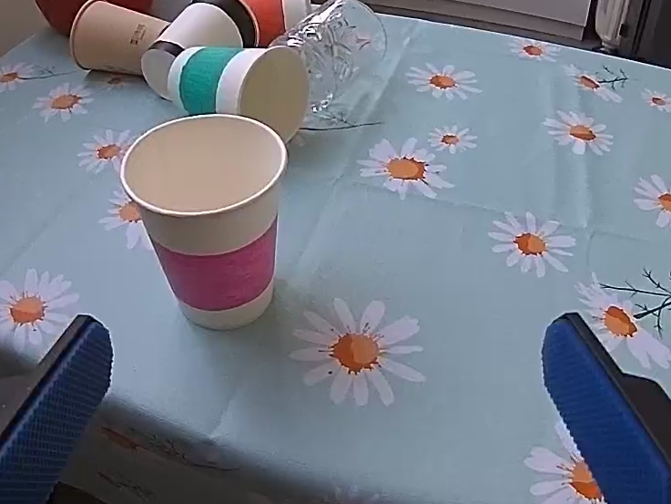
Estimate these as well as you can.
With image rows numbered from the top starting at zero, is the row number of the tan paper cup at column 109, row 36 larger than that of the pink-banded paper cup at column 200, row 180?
no
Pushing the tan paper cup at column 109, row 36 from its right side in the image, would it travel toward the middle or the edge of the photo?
the edge
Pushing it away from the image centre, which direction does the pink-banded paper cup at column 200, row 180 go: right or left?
left
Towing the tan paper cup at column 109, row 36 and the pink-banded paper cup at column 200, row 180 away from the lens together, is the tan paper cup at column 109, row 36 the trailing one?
no
